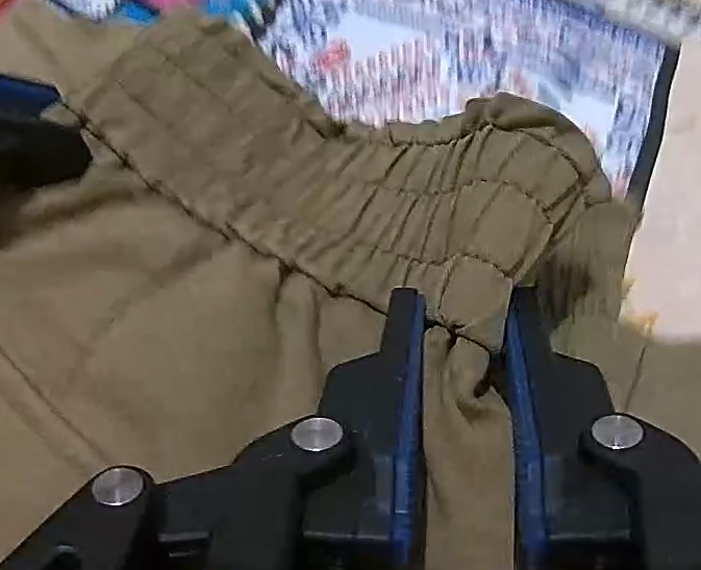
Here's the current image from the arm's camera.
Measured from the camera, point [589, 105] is 0.230 metres away.
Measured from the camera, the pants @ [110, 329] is 0.156 metres away.
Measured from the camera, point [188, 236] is 0.169 metres away.
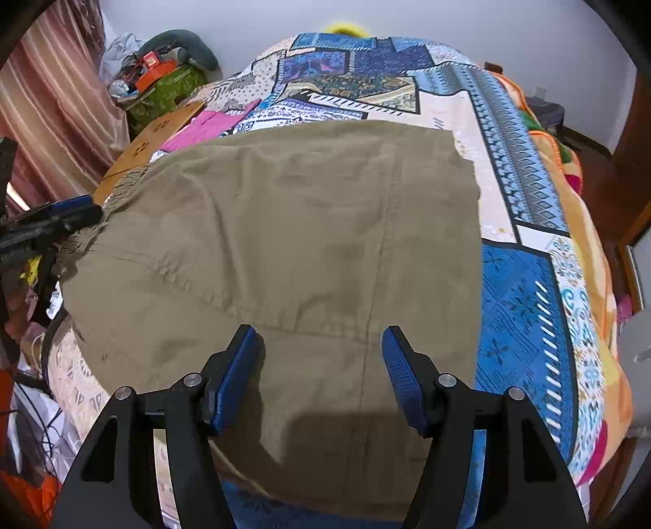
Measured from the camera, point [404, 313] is 0.129 metres away.
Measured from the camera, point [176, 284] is 0.138 metres away.
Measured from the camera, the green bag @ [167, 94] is 1.040 metres away.
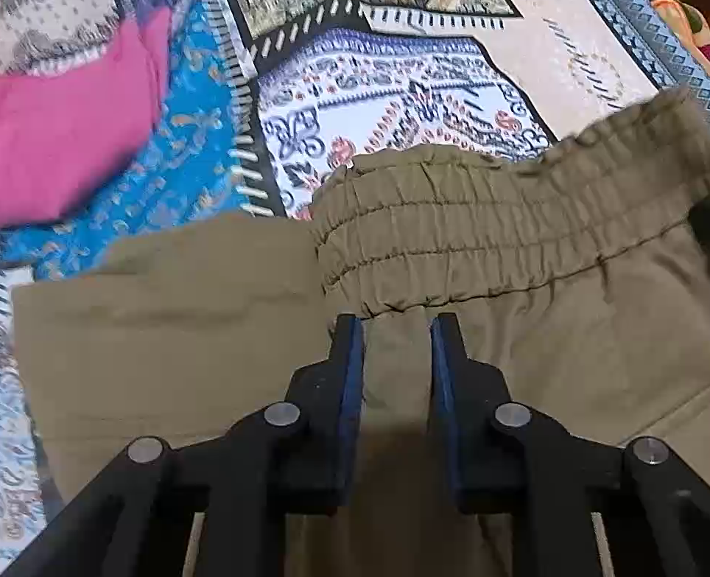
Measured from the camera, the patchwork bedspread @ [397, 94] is 0.230 metres away.
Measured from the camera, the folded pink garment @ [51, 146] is 0.290 metres away.
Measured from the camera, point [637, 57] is 0.312 metres away.
